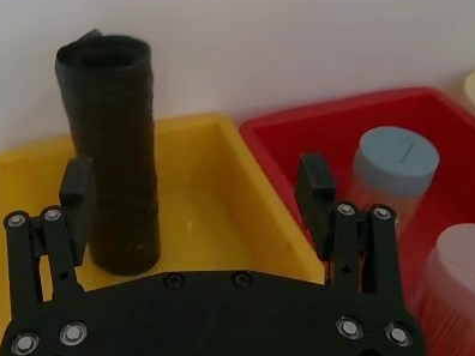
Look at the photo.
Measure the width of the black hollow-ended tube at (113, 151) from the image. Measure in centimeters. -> The black hollow-ended tube at (113, 151): about 4.6 cm.
